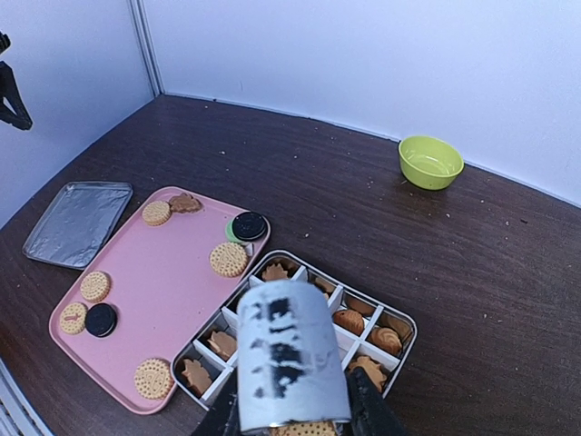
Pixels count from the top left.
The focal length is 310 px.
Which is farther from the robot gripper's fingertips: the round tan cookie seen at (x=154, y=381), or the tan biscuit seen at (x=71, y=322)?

The tan biscuit.

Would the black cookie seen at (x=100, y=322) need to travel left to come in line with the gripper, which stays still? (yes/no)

No.

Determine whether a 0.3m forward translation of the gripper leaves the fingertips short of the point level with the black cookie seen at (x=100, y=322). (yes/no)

No.

